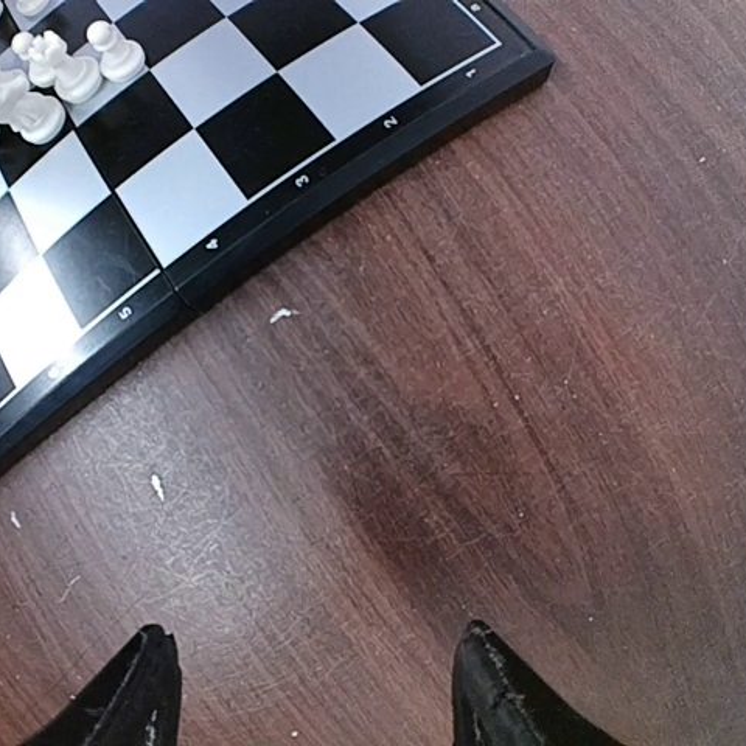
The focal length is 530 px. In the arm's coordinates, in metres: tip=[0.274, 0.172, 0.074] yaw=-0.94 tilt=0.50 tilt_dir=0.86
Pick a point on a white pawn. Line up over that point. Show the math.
White pawn: at (122, 58)
Where the gripper would land: (338, 559)
Offset right in the picture: about -0.066 m
Offset up in the picture: about 0.164 m
Picture right, in the arm's axes = (cos(yaw), sin(yaw)) = (cos(-0.94), sin(-0.94)) = (0.590, -0.808)
Picture up, in the arm's axes = (-sin(yaw), cos(yaw)) = (0.808, 0.590)
Move = offset right * picture right + offset up * picture up = -0.066 * (0.590, -0.808) + 0.164 * (0.808, 0.590) = (0.094, 0.150) m
New position = tip + move = (0.274, 0.172) + (0.094, 0.150) = (0.368, 0.322) m
Length of the move = sqrt(0.094^2 + 0.150^2) = 0.177 m
Lined up before the move (within 0.02 m)? 0.177 >= 0.02, so no
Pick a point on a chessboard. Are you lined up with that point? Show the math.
Chessboard: at (25, 271)
Where the gripper would land: (338, 559)
Offset right in the picture: about -0.100 m
Offset up in the picture: about 0.094 m
Picture right, in the arm's axes = (cos(yaw), sin(yaw)) = (cos(-0.94), sin(-0.94)) = (0.590, -0.808)
Picture up, in the arm's axes = (-sin(yaw), cos(yaw)) = (0.808, 0.590)
Move = offset right * picture right + offset up * picture up = -0.100 * (0.590, -0.808) + 0.094 * (0.808, 0.590) = (0.017, 0.136) m
New position = tip + move = (0.274, 0.172) + (0.017, 0.136) = (0.291, 0.308) m
Length of the move = sqrt(0.017^2 + 0.136^2) = 0.137 m
Lined up (within 0.02 m)? 0.137 >= 0.02, so no
